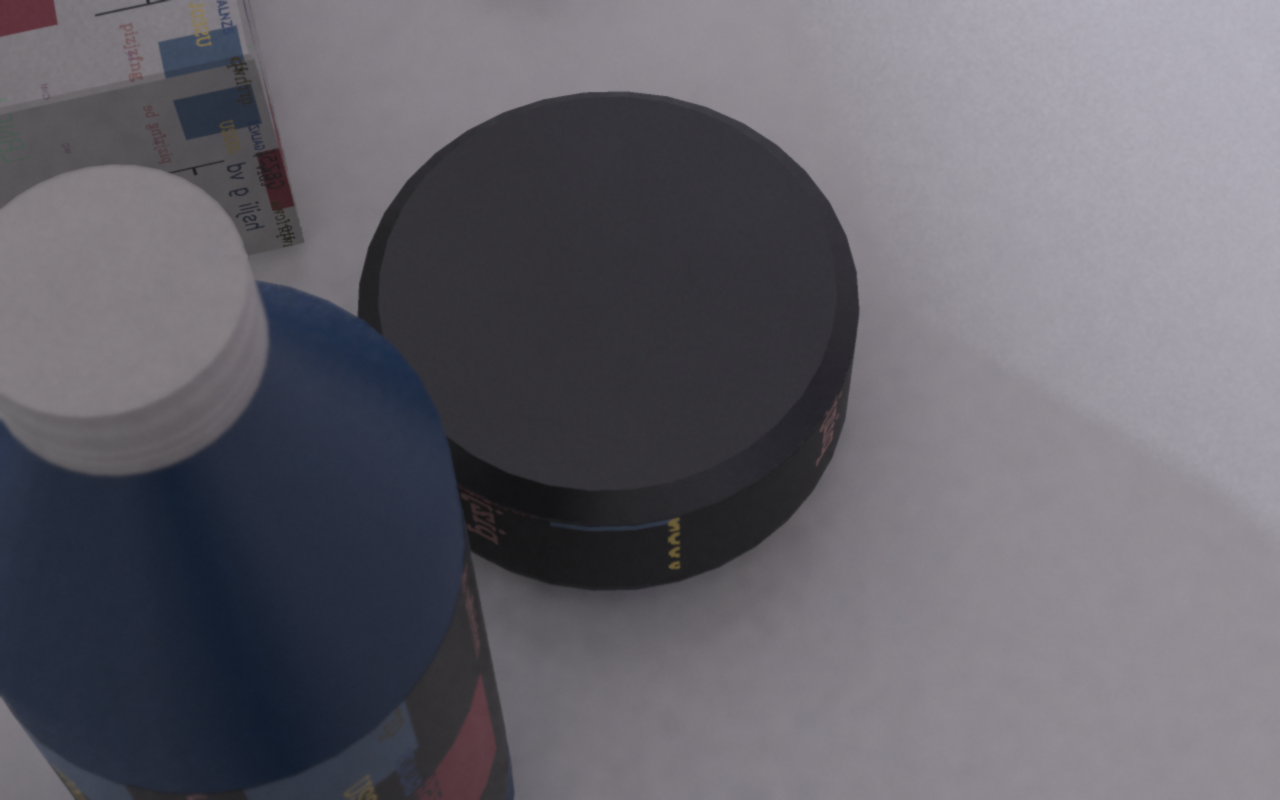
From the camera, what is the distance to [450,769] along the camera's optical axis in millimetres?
318

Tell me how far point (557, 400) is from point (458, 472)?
0.020m

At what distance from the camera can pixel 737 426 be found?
37.3cm

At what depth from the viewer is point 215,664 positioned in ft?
0.849

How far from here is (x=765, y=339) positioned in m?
0.380

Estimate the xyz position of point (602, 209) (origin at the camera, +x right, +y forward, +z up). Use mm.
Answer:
(-6, 393, 33)

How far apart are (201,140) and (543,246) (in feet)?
0.205

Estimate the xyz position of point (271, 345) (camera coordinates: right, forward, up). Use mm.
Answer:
(-41, 255, 6)

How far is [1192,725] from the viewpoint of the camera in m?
0.384

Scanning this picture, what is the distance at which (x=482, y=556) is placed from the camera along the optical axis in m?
0.396

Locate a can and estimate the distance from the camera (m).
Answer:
(620, 333), 0.381 m

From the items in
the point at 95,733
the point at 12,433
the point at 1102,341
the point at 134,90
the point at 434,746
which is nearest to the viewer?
the point at 12,433

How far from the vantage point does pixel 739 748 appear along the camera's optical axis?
1.259 feet

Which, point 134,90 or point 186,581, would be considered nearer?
point 186,581

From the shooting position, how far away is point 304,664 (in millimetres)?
263

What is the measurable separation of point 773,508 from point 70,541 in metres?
0.162

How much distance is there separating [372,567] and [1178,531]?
7.26 inches

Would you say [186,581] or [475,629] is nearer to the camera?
[186,581]
